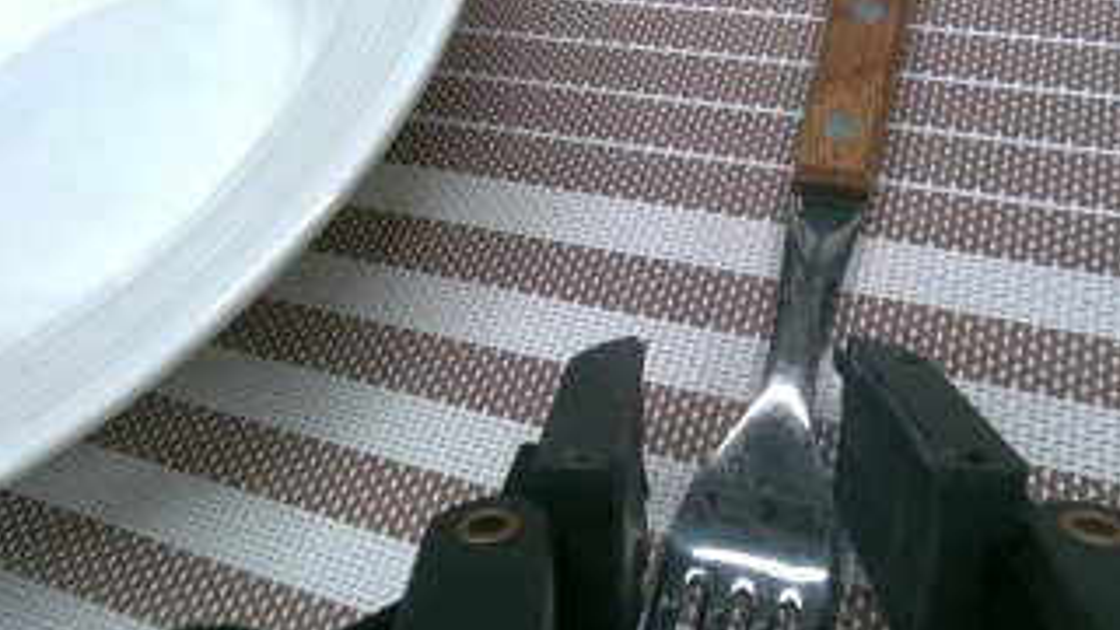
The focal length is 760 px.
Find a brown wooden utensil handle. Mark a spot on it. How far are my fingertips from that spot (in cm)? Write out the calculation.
Where the fingertips would meet: at (737, 404), depth ≈ 11.2 cm
Brown wooden utensil handle: at (873, 1), depth ≈ 13.9 cm
Forward = object depth − fingertip depth = 13.9 − 11.2 = 2.7 cm
Right of the fingertips ≈ 2.7 cm
Down from the fingertips ≈ -7.2 cm
Straight-line distance = √(forward² + right² + down²) = √(2.7² + 2.7² + (-7.2)²) = 8.1 cm
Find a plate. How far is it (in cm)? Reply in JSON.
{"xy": [180, 78], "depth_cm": 16.3}
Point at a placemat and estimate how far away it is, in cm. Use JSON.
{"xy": [558, 225], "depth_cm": 13.9}
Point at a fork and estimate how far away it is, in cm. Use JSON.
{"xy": [747, 565], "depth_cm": 8.7}
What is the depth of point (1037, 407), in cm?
11.1
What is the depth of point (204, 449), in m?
0.128
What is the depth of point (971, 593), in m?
0.072
